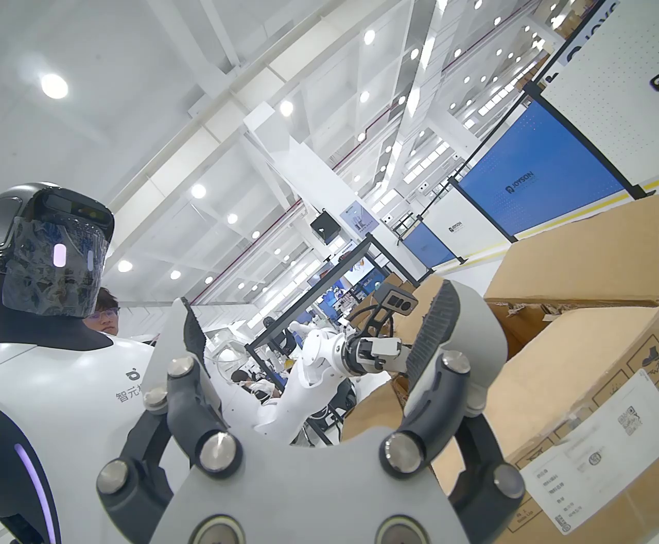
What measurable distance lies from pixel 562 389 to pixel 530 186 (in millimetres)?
2867

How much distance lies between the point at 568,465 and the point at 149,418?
275 mm

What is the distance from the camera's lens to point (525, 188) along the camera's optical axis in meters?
2.32

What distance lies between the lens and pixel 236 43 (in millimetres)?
3032

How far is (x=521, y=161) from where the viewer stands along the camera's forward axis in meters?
2.15

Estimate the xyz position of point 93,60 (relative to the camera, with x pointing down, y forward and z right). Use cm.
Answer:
(-221.1, 229.7, -240.0)

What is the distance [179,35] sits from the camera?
250.8cm

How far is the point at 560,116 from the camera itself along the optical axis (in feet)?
5.31

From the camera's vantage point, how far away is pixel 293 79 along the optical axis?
10.784 feet

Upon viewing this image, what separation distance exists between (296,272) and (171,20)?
4.80 metres

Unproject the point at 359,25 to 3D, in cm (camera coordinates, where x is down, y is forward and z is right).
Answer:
(-332.6, 313.3, 47.9)

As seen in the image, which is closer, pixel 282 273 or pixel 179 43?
pixel 179 43

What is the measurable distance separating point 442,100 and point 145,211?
20.332ft

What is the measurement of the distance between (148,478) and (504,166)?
3.09m

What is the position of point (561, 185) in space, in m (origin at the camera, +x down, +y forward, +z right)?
(-0.751, 2.016, 2.049)

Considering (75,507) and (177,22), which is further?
(177,22)

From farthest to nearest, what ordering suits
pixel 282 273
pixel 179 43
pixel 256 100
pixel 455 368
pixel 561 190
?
pixel 282 273 > pixel 256 100 > pixel 179 43 > pixel 561 190 > pixel 455 368

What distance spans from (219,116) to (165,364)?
4.26m

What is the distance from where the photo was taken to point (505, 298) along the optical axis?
386 millimetres

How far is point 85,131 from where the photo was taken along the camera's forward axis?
2.79 meters

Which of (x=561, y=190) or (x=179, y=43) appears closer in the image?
(x=561, y=190)

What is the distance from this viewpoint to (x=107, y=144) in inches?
121.52

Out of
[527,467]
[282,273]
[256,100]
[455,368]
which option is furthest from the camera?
[282,273]
